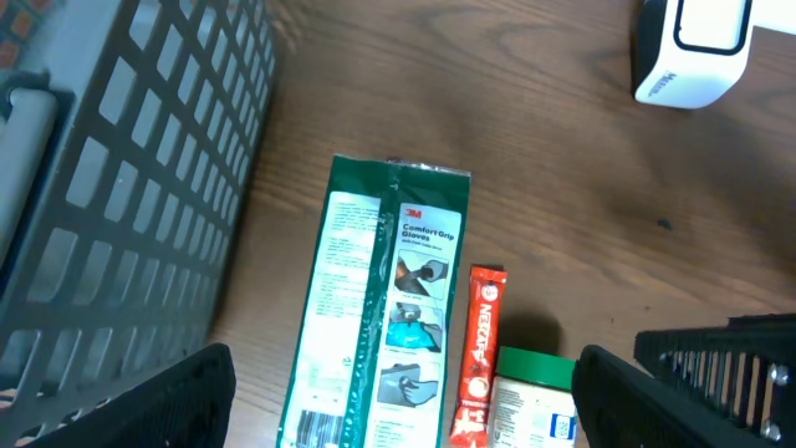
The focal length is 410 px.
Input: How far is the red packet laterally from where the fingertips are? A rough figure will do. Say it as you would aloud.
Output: Three inches right
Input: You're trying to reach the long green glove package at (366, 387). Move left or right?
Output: Left
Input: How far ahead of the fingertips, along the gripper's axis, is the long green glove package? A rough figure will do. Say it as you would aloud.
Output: Seven inches
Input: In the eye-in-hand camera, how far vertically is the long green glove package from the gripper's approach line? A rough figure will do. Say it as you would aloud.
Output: Eight inches down
